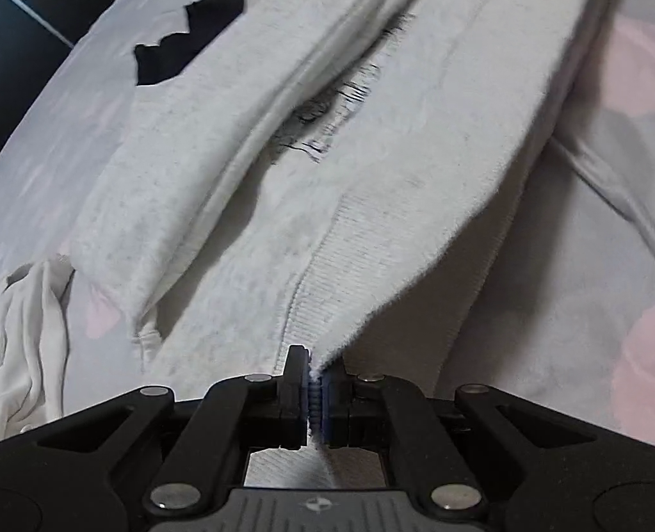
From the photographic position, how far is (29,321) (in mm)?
399

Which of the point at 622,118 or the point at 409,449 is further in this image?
the point at 622,118

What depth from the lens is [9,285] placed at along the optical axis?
0.498m

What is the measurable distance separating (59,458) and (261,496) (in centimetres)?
3.4

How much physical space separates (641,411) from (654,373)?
0.051 ft

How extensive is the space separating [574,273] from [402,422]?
140 mm

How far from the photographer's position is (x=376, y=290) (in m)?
0.152

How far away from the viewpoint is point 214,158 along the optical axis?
29.0 centimetres

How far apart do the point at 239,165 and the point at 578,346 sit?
0.713 feet

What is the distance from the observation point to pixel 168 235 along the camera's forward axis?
289 millimetres

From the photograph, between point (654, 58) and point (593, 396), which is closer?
point (593, 396)

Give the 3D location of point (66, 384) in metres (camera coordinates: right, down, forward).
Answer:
(-0.223, 0.104, 0.360)

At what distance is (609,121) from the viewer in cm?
20.5

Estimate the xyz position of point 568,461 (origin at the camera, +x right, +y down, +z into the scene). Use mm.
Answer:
(39, 32, 65)

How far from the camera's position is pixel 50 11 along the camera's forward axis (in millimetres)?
1841

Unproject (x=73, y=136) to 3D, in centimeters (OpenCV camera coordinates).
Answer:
(-43.6, -22.0, 71.8)

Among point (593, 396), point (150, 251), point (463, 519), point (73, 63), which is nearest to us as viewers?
point (463, 519)

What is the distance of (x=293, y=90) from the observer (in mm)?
293

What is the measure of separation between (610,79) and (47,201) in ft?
2.355

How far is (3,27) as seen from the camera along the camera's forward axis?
1724 mm

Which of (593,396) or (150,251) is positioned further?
(150,251)

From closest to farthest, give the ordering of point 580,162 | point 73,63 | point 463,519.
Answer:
point 463,519, point 580,162, point 73,63

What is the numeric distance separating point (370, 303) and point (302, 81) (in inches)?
7.80
